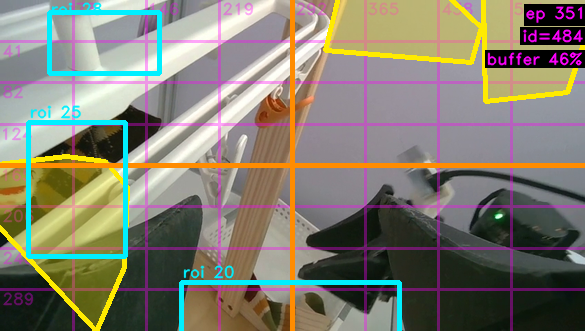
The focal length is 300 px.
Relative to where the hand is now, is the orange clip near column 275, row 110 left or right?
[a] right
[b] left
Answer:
[b]
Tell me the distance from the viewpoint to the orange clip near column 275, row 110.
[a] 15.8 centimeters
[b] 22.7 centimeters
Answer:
[b]
